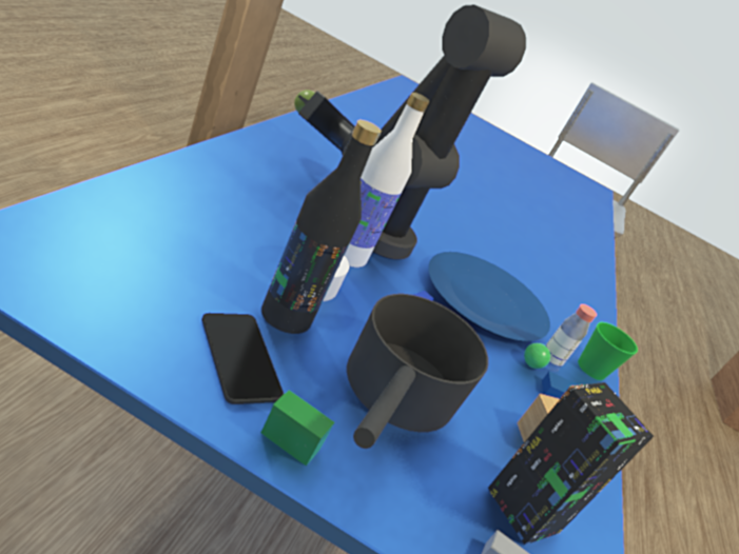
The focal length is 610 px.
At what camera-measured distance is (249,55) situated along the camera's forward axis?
2.164 meters

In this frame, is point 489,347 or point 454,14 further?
point 489,347

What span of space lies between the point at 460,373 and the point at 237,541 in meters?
0.663

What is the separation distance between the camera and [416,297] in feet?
2.818

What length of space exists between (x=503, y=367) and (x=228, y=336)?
45.7 centimetres

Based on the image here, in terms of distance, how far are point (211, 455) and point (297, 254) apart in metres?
0.264

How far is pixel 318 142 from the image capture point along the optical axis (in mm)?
1434

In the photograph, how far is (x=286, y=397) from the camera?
0.669 meters

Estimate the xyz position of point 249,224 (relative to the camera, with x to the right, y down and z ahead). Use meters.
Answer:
(-0.201, -0.087, 1.017)

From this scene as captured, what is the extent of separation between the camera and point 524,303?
3.855 ft

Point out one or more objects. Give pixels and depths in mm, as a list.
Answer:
- cup (605,354): 1036 mm
- box (567,460): 654 mm
- block (296,427): 651 mm

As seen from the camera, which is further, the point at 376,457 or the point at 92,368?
the point at 376,457

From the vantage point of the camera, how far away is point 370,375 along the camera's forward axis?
763 millimetres

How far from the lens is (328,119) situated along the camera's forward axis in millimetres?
1210

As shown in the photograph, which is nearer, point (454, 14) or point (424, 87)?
point (454, 14)

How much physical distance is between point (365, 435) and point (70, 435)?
939mm

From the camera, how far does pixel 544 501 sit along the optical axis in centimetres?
67.7

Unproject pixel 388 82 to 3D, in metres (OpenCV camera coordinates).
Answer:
(0.068, -0.693, 2.156)
